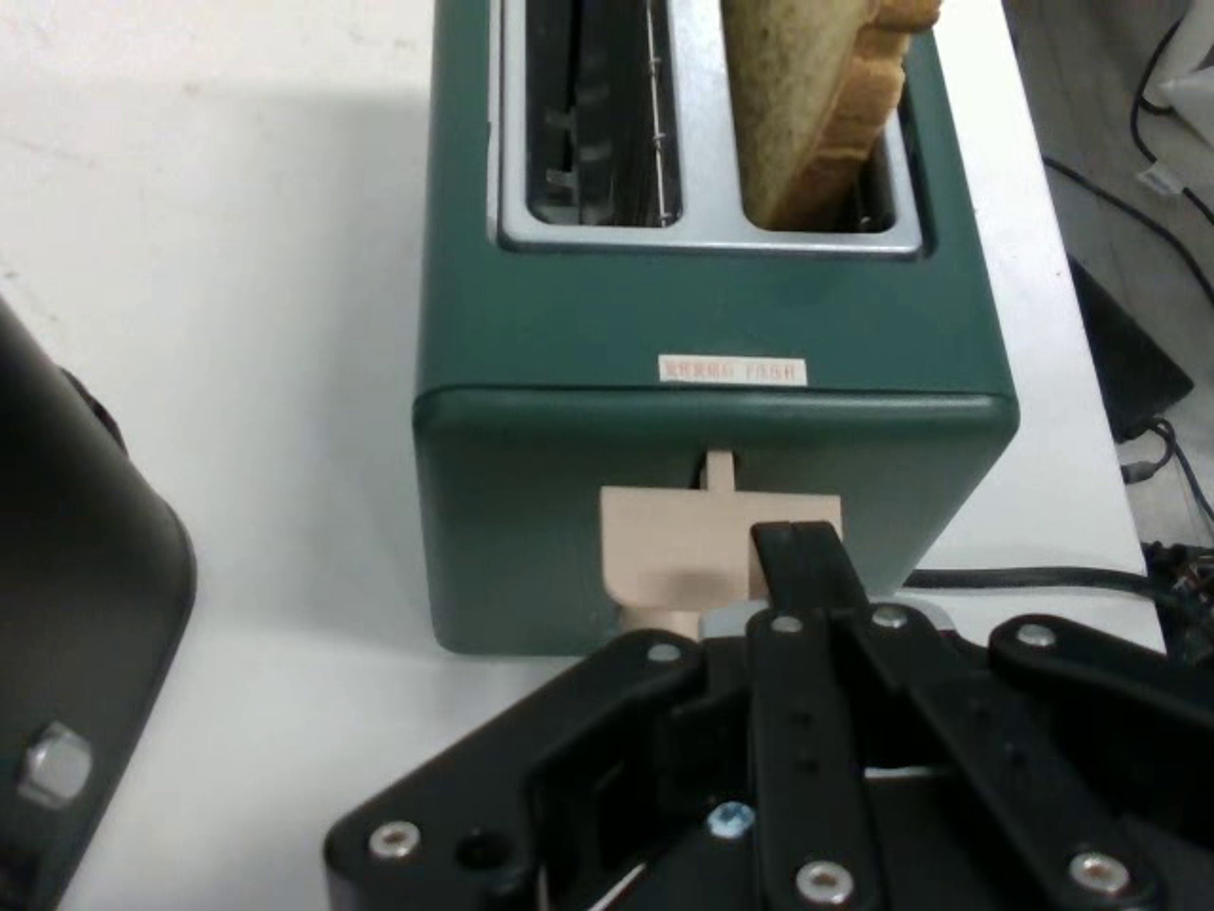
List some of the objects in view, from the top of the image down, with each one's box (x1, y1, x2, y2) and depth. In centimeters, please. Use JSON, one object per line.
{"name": "bread slice", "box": [723, 0, 941, 230], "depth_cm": 26.3}
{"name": "green toaster", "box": [414, 0, 1019, 655], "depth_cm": 23.5}

